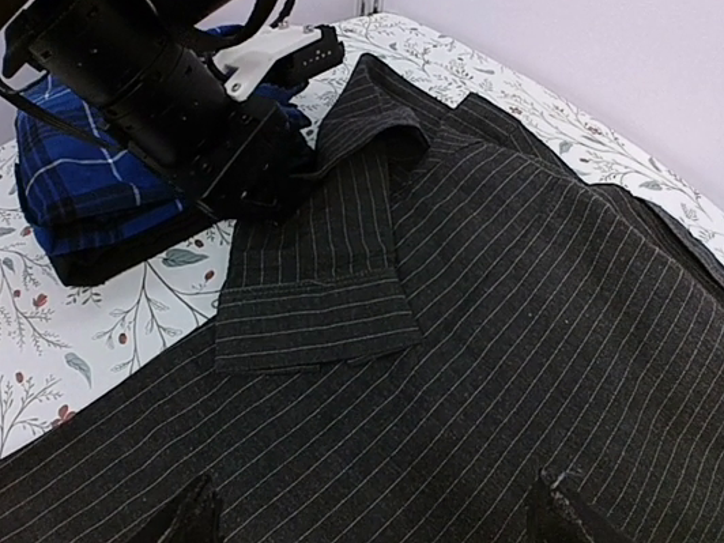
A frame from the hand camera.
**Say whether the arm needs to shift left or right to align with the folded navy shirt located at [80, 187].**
Going by the photo, left.

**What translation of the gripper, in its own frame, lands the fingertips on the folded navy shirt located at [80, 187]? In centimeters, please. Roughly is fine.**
It's 18cm to the left, 2cm up and 19cm forward.

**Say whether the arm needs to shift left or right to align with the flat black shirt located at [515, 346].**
Going by the photo, right.

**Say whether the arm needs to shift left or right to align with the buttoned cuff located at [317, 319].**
Going by the photo, left.

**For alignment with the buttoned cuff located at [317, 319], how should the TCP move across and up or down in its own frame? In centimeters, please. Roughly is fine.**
In the tool frame, pointing the fingers straight at the buttoned cuff located at [317, 319] calls for a shift of 3cm to the left and 6cm down.

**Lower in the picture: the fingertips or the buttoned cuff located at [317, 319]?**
The fingertips are lower in the picture.

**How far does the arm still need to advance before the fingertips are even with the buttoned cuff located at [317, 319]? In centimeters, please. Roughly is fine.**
16cm more.

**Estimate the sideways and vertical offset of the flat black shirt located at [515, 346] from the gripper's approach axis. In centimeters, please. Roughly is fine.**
In the end effector's frame, pointing the fingers straight at the flat black shirt located at [515, 346] calls for a shift of 9cm to the right and 7cm down.

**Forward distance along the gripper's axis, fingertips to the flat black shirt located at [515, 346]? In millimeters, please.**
158mm from the fingertips.

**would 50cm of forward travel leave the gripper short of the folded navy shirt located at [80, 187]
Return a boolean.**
false

